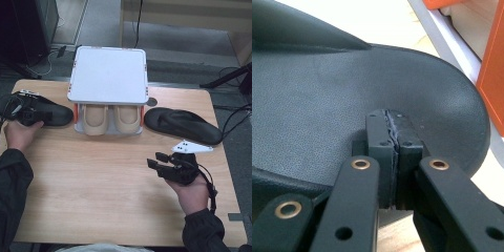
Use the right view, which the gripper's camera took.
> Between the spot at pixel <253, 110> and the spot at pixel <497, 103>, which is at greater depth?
the spot at pixel <497, 103>
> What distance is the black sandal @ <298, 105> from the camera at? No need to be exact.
0.10 m
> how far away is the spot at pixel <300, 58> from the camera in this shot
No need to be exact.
0.11 m
